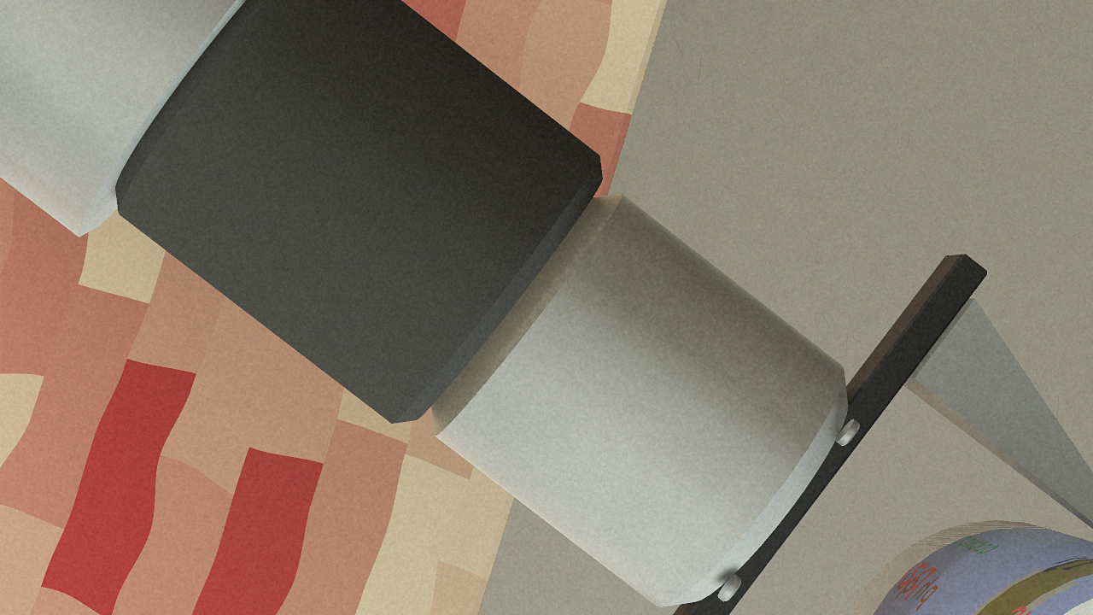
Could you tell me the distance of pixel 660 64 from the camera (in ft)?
5.694

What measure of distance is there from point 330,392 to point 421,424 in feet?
0.100

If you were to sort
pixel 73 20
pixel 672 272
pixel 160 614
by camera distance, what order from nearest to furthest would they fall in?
pixel 73 20, pixel 672 272, pixel 160 614

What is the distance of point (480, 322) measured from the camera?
1.364 feet

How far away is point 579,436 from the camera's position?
0.422 m

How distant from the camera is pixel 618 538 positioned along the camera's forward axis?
16.95 inches

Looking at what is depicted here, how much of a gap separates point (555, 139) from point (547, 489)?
6.1 cm

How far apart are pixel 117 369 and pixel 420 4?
152 mm

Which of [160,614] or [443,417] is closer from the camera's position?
[443,417]

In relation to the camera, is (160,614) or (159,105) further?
(160,614)

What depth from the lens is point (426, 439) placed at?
2.579ft

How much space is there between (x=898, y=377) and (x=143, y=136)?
0.140 meters

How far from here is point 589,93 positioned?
31.28 inches

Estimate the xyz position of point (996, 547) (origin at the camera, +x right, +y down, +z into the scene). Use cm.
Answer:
(8.1, 4.3, 44.8)

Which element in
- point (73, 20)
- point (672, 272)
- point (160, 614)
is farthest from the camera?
point (160, 614)

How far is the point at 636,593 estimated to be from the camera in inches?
67.26

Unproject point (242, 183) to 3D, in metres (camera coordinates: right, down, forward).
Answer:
(-0.051, -0.021, 0.414)

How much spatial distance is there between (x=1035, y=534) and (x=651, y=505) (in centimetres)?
8.0

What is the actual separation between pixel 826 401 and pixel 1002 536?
0.172ft

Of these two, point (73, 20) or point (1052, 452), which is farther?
point (1052, 452)

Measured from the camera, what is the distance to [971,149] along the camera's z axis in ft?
5.683

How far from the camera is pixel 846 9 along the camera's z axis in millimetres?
1739

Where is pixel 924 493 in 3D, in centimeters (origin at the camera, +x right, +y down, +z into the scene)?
(26.2, 12.9, 171.5)
